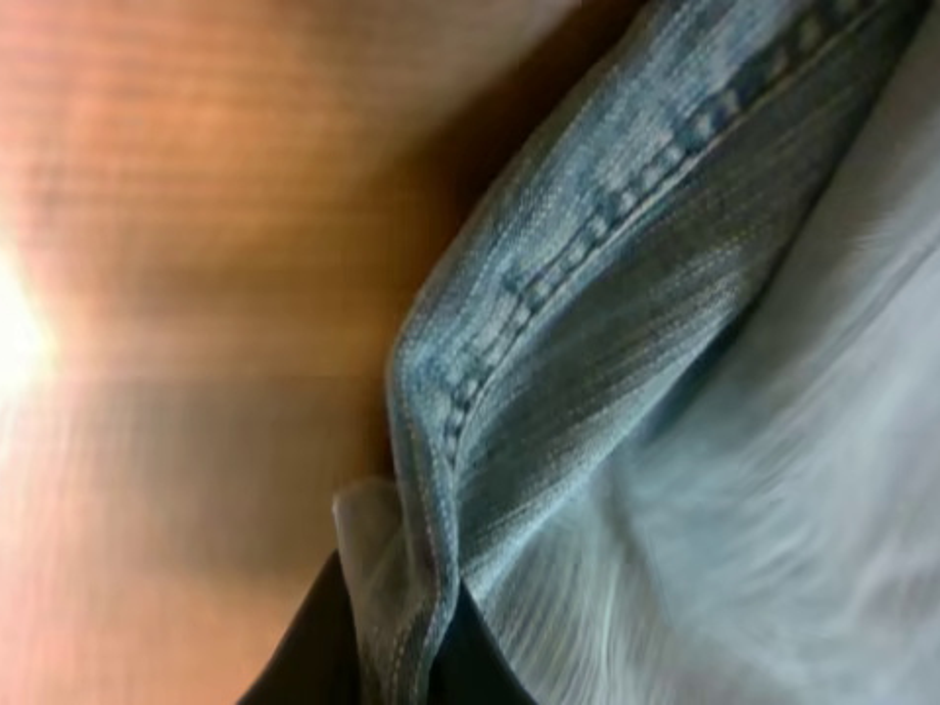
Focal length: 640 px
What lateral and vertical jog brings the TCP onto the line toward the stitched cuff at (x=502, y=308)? right by 1.5 centimetres; up by 4.0 centimetres
